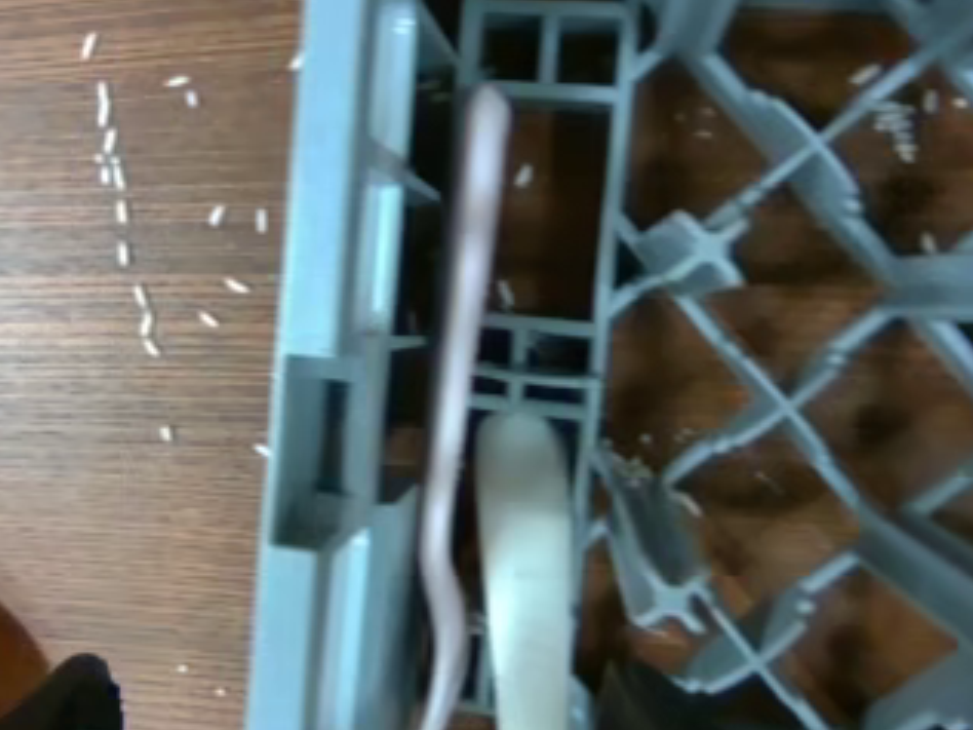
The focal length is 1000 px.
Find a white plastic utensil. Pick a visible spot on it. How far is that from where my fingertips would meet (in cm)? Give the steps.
Where the fingertips would meet: at (355, 706), depth ≈ 9.5 cm
White plastic utensil: at (521, 454), depth ≈ 22.9 cm
Forward = object depth - fingertip depth = 22.9 - 9.5 = 13.4 cm
Right of the fingertips ≈ 3.8 cm
Down from the fingertips ≈ -0.9 cm
Distance = sqrt(forward^2 + right^2 + down^2) = sqrt(13.4^2 + 3.8^2 + (-0.9)^2) = 14.0 cm
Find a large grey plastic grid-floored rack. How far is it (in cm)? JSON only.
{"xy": [959, 284], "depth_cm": 21.0}
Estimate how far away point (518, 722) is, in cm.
21.1
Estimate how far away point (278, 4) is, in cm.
25.5
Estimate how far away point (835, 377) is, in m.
0.227
